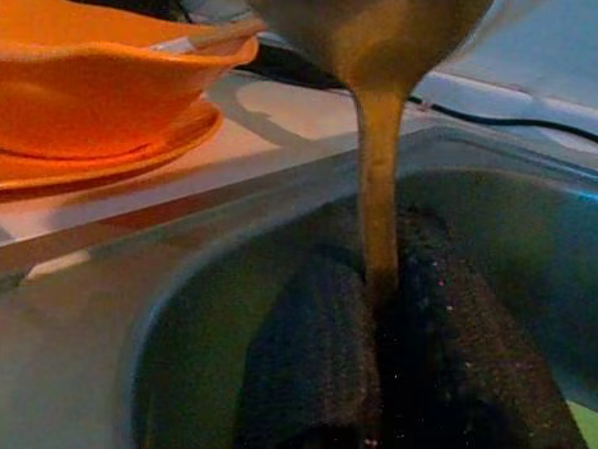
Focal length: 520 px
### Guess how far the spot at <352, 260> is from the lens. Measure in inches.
The camera is 3.0 in from the spot at <352, 260>.

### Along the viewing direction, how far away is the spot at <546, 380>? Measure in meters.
The spot at <546, 380> sits about 0.060 m away.

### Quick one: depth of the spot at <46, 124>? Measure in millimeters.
That's 219 mm.

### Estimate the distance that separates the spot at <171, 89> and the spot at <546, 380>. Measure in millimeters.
Approximately 205 mm.

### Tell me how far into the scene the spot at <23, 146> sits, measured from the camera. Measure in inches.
Close to 9.2 in.

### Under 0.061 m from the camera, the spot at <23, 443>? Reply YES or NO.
NO

